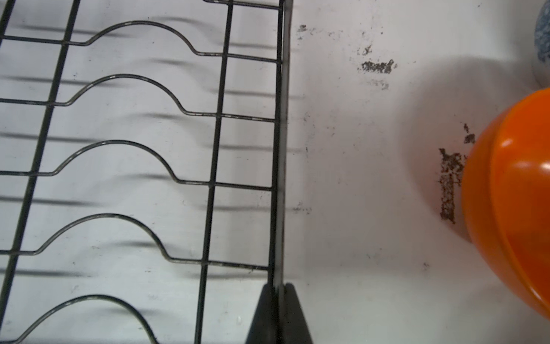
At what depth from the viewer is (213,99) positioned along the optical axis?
0.17m

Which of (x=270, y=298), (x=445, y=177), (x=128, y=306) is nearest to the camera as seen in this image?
(x=270, y=298)

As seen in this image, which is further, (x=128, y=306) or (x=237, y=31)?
(x=237, y=31)

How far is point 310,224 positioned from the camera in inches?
6.37

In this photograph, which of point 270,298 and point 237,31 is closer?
point 270,298

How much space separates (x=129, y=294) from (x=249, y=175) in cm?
9.2

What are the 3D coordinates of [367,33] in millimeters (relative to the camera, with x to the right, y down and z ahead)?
(72, -101, 188)

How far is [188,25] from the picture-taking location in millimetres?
176

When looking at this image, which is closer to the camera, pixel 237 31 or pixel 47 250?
pixel 47 250

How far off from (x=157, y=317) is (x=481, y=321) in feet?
0.63

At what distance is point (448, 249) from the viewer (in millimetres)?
165

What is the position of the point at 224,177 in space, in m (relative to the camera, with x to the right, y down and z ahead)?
(-0.032, 0.002, 0.162)

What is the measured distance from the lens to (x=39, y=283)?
0.477 ft

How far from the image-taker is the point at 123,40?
17.0cm

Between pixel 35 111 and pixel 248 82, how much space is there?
135 mm

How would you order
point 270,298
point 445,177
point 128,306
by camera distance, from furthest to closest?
point 445,177 > point 128,306 > point 270,298

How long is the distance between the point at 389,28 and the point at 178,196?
0.19 meters

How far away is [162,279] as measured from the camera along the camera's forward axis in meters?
0.15

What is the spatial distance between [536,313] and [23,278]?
0.30 meters

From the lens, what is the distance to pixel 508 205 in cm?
15.3

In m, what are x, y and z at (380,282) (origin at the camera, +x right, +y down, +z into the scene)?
(0.065, 0.063, 0.159)

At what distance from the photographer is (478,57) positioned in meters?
0.19

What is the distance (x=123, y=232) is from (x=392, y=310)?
0.17 meters
